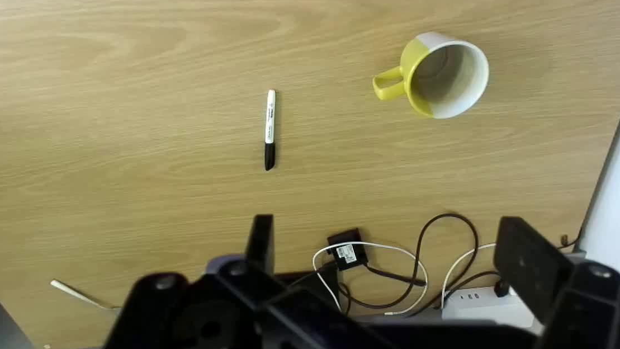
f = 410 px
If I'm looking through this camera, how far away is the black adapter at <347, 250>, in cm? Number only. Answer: 77.2
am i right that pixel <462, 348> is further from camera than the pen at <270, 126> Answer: no
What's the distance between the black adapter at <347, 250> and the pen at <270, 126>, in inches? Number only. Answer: 11.4
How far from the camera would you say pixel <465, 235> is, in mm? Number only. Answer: 793
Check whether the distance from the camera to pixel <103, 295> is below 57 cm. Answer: no
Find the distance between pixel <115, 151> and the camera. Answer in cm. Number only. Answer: 65.5
